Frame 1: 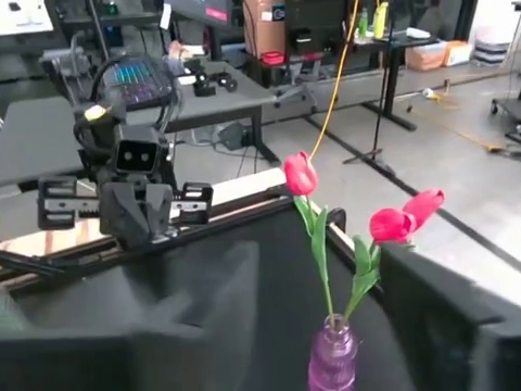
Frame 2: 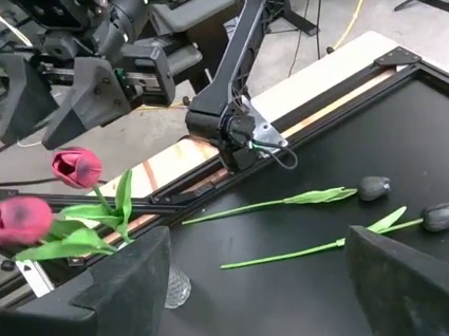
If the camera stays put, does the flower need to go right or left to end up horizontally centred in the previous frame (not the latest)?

left

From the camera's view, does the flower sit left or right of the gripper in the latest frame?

left

